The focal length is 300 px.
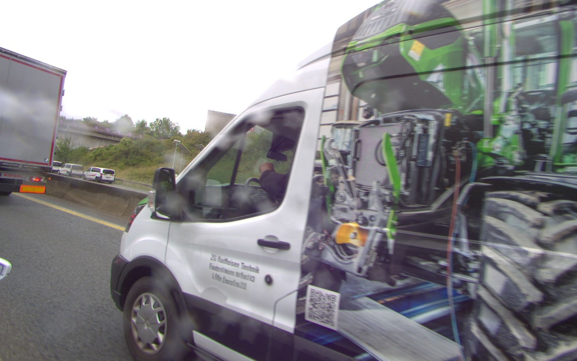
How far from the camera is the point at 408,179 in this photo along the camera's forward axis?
49.2 inches

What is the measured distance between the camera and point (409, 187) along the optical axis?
50.5 inches

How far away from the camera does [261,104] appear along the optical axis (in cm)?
196

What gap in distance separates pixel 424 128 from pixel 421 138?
0.19 meters

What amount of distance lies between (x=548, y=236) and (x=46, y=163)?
10.9 m

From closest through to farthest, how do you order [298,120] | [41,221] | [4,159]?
[298,120] → [41,221] → [4,159]

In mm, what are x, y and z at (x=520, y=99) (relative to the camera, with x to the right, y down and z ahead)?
(838, -311, 1077)

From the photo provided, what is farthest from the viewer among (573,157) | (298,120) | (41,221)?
(41,221)

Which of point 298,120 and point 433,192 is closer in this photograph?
point 433,192

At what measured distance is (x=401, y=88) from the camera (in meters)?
1.38

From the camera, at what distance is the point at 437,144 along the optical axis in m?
1.25

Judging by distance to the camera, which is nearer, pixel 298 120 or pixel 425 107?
pixel 425 107

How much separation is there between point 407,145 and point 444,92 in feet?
0.98

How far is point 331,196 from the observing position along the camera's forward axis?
5.19 ft

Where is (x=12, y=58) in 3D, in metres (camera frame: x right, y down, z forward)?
(-7.18, -3.24, 7.68)

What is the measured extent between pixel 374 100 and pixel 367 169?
0.43m

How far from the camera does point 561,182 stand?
3.32ft

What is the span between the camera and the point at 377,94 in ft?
4.73

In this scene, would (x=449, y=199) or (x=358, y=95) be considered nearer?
(x=449, y=199)

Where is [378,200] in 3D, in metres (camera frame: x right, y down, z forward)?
(0.45, 0.06, 1.51)

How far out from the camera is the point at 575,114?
1.05 m

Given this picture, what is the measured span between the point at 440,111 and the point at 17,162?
34.4 ft

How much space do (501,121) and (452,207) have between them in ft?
1.27
